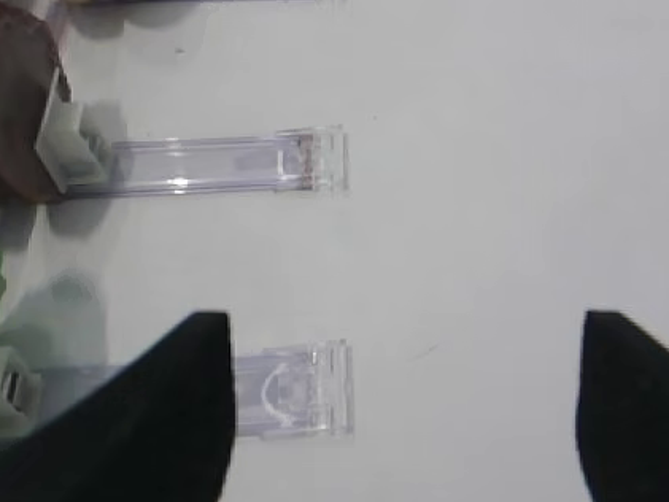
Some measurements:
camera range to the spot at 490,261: 0.349 metres
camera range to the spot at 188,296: 0.345 metres
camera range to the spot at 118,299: 0.345 metres
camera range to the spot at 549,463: 0.301 metres
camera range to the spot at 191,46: 0.430 metres
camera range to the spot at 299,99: 0.408 metres
